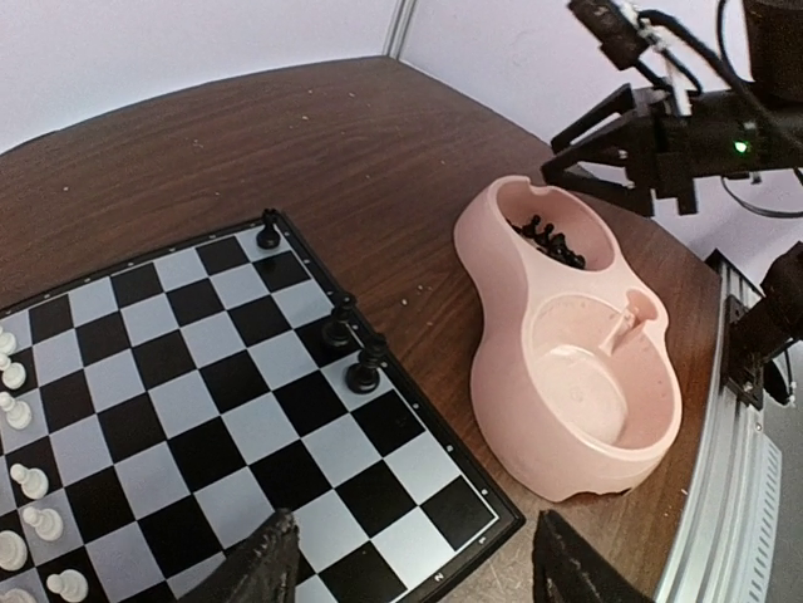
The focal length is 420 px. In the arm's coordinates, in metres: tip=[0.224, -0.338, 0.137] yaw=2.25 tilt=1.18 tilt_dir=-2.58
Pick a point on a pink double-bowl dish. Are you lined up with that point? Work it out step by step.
Pink double-bowl dish: pixel (575, 392)
Spot straight below the gripper: (355, 579)
Gap right in the image ≈ 0.152 m
Gap up in the image ≈ 0.132 m
Image right, in the arm's axes = (cos(yaw), sin(yaw)) = (cos(2.25), sin(2.25)) = (-0.628, 0.778)
Image up, in the arm's axes = (-sin(yaw), cos(yaw)) = (-0.778, -0.628)
Move = gap right × image right + gap up × image up = 0.152 × (-0.628, 0.778) + 0.132 × (-0.778, -0.628) = (-0.198, 0.035) m
Goal = tip + move = (0.224, -0.338) + (-0.198, 0.035) = (0.026, -0.303) m
Distance to move = √((-0.198)² + 0.035²) = 0.201 m
Lined up (within 0.02 m)? 0.201 ≥ 0.02, so no
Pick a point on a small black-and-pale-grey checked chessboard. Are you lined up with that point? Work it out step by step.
Small black-and-pale-grey checked chessboard: pixel (196, 411)
Spot straight below the gripper: (355, 579)
Gap right in the image ≈ -0.092 m
Gap up in the image ≈ 0.072 m
Image right, in the arm's axes = (cos(yaw), sin(yaw)) = (cos(2.25), sin(2.25)) = (-0.628, 0.778)
Image up, in the arm's axes = (-sin(yaw), cos(yaw)) = (-0.778, -0.628)
Move = gap right × image right + gap up × image up = -0.092 × (-0.628, 0.778) + 0.072 × (-0.778, -0.628) = (0.002, -0.117) m
Goal = tip + move = (0.224, -0.338) + (0.002, -0.117) = (0.226, -0.455) m
Distance to move = √(0.002² + (-0.117)²) = 0.117 m
Lined up (within 0.02 m)? 0.117 ≥ 0.02, so no
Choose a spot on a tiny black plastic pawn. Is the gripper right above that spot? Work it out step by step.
Tiny black plastic pawn: pixel (269, 239)
Spot straight below the gripper: (355, 579)
Gap right in the image ≈ -0.082 m
Gap up in the image ≈ 0.205 m
Image right, in the arm's axes = (cos(yaw), sin(yaw)) = (cos(2.25), sin(2.25)) = (-0.628, 0.778)
Image up, in the arm's axes = (-sin(yaw), cos(yaw)) = (-0.778, -0.628)
Move = gap right × image right + gap up × image up = -0.082 × (-0.628, 0.778) + 0.205 × (-0.778, -0.628) = (-0.108, -0.193) m
Goal = tip + move = (0.224, -0.338) + (-0.108, -0.193) = (0.116, -0.531) m
Distance to move = √((-0.108)² + (-0.193)²) = 0.221 m
Lined up (within 0.02 m)? 0.221 ≥ 0.02, so no
